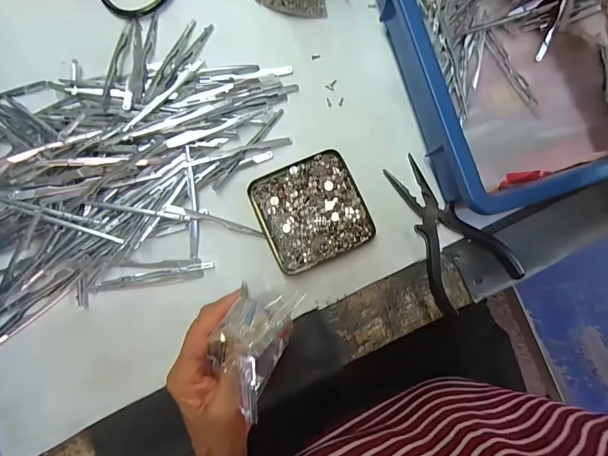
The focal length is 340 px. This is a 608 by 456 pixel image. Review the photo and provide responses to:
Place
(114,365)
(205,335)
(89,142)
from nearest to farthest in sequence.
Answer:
(205,335)
(89,142)
(114,365)

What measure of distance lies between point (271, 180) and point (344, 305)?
137 mm

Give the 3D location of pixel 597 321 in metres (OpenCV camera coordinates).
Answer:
(0.776, 0.247, 0.905)

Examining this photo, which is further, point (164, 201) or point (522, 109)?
point (522, 109)

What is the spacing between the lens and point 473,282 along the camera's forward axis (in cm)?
33.3

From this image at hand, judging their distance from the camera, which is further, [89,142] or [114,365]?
[114,365]

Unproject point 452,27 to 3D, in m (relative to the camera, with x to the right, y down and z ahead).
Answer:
(0.153, -0.206, 0.340)

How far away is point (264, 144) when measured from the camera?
0.331m

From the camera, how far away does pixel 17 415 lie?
12.53 inches

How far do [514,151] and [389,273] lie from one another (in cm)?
17.6

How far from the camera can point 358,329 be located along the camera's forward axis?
32.9 centimetres

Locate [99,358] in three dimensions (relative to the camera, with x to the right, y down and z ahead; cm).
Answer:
(-18.9, 12.1, 33.1)

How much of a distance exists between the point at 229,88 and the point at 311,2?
0.121 meters

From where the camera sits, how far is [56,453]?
0.312 m

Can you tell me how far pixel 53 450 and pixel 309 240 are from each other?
0.930 feet

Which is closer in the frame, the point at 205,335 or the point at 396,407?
the point at 205,335

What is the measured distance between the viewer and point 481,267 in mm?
337

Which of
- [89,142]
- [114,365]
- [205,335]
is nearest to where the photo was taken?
[205,335]

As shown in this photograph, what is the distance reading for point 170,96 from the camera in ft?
1.057

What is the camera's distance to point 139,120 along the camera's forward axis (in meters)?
0.311

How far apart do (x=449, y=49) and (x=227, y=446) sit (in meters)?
0.395

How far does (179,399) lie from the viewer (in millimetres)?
248

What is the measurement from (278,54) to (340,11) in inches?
3.26
